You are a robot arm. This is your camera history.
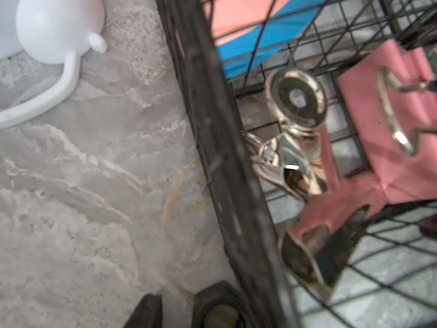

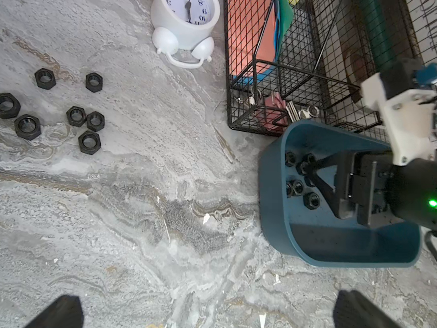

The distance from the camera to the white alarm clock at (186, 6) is 0.344 meters.
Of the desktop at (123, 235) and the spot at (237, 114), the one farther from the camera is the spot at (237, 114).
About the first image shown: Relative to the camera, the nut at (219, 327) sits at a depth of 0.100 meters.
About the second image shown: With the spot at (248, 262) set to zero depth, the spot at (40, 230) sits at -0.087 meters.
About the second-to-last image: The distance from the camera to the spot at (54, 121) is 0.103 meters.
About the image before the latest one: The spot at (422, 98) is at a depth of 0.090 meters.
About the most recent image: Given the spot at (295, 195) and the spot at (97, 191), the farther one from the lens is the spot at (295, 195).
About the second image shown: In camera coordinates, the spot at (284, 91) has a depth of 0.418 meters.
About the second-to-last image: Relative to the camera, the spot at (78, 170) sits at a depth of 0.102 meters.
